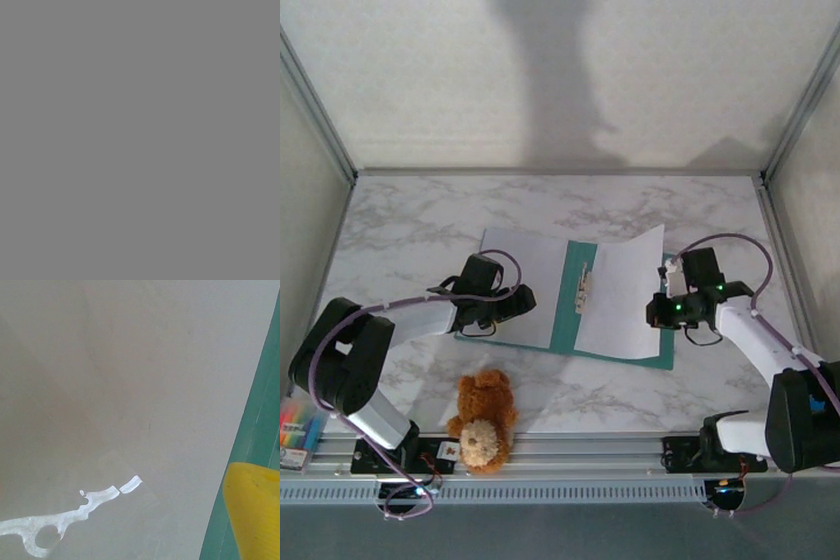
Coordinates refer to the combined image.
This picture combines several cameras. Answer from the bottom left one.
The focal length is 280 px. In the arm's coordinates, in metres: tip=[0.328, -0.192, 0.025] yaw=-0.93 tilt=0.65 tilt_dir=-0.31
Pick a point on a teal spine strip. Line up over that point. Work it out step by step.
Teal spine strip: at (268, 375)
Where the gripper would land: (87, 459)
Gap right in the picture ≈ 0.113 m
Gap up in the picture ≈ 0.027 m
Picture right, in the arm's axes = (cos(yaw), sin(yaw)) = (cos(-0.93), sin(-0.93)) = (0.598, -0.802)
Picture up, in the arm's axes = (-sin(yaw), cos(yaw)) = (0.802, 0.598)
Move = gap right × picture right + gap up × picture up = 0.113 × (0.598, -0.802) + 0.027 × (0.802, 0.598) = (0.089, -0.074) m
Goal = tip + move = (0.328, -0.192) + (0.089, -0.074) = (0.417, -0.266) m
Length of the move = √(0.089² + (-0.074)²) = 0.116 m
Already lined up (within 0.02 m)? 0.116 ≥ 0.02, so no
